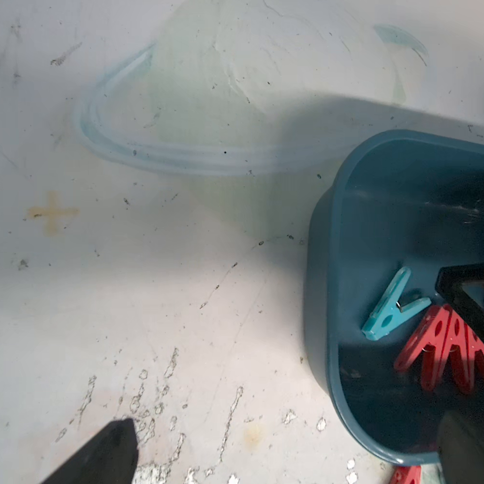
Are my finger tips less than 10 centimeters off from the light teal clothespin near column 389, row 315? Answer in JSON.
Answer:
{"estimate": false}
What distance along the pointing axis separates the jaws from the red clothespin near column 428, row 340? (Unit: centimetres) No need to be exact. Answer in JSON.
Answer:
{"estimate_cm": 11}
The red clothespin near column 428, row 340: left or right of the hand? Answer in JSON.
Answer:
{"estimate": "right"}
